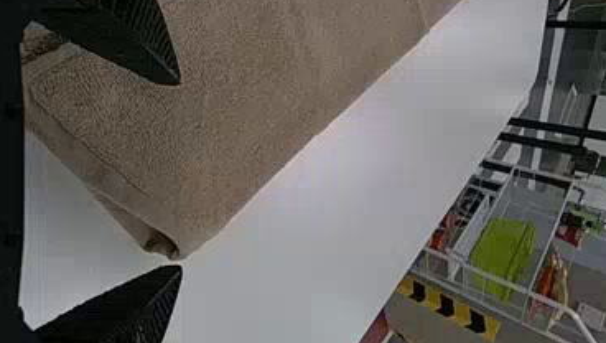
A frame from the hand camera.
How far does the surface at column 567, row 68 lie from the point of view of this shot? A rough figure will do. Write numbers in words.

five hundred fifty-seven centimetres

How far does the surface at column 562, row 167 lie from the point of view of this shot? A rough figure will do. Write numbers in words.

seven hundred thirty-nine centimetres

How far does the surface at column 376, row 165 lie from the point of view of this shot? A rough figure will do. Write numbers in words.

forty-seven centimetres

How far does the surface at column 450, row 317 lie from the point of view of this shot? A rough figure will do. Write numbers in words.

two hundred fourteen centimetres

How far does the surface at column 512, row 197 lie from the point of view of this shot? A rough figure will do. Write numbers in words.

two hundred seventeen centimetres

How far does the surface at column 48, row 86 lie from the point of view of this shot? A rough figure will do. Write numbers in words.

twenty-one centimetres

